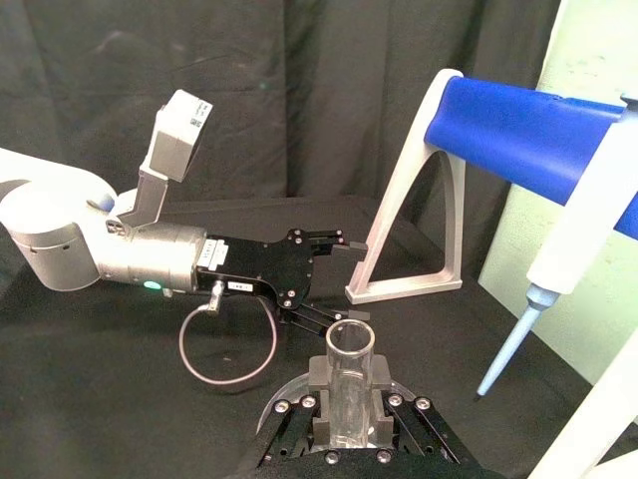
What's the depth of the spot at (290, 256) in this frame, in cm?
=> Roughly 34.9 centimeters from the viewpoint.
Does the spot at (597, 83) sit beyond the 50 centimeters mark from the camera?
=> Yes.
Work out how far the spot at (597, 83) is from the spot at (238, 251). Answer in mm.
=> Somewhere around 690 millimeters.
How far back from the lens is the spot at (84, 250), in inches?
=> 12.6 inches from the camera.
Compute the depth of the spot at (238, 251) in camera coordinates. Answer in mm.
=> 342 millimeters.
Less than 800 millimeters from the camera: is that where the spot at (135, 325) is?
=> Yes.
